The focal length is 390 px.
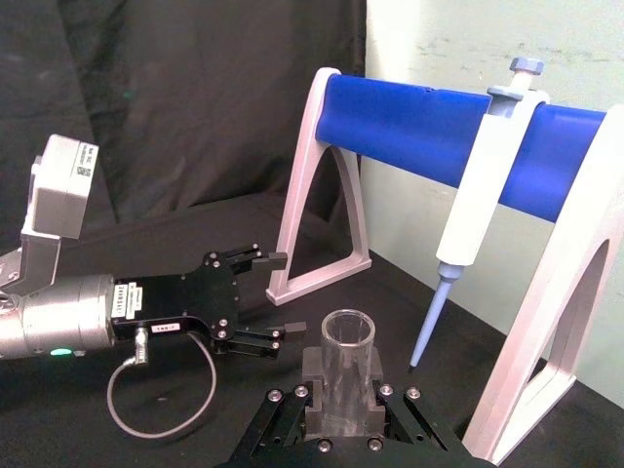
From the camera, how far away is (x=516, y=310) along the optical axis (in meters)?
0.79

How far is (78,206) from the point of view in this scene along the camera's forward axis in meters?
0.20

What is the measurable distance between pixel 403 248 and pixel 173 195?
57.5 cm

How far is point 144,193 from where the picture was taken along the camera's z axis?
70.3 centimetres

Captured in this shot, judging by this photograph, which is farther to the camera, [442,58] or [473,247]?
[442,58]

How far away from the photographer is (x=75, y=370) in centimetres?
39.4

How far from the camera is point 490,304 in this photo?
83.4cm

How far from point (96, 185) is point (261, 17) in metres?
0.40

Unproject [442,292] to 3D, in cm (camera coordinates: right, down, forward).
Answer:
(10.1, 4.5, 29.4)

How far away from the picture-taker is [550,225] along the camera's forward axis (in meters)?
0.67

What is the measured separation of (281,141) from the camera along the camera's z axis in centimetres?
77.8

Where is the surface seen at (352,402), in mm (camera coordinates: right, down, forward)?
(15, 61, 139)

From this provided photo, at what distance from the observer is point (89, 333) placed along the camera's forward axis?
280 millimetres

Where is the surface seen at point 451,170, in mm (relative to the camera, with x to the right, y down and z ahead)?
(110, -51, 300)

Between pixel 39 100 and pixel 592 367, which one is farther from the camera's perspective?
pixel 592 367

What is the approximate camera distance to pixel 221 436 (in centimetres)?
33.5

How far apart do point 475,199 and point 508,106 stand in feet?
0.20

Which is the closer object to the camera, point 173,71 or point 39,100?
point 39,100

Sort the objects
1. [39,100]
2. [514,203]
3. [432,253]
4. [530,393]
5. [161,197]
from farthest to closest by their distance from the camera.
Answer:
[432,253]
[161,197]
[39,100]
[530,393]
[514,203]

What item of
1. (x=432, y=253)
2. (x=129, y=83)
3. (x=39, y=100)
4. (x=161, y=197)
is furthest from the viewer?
(x=432, y=253)

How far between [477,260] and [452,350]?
0.44 meters

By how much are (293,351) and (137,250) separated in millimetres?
342

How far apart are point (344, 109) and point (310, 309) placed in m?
0.25
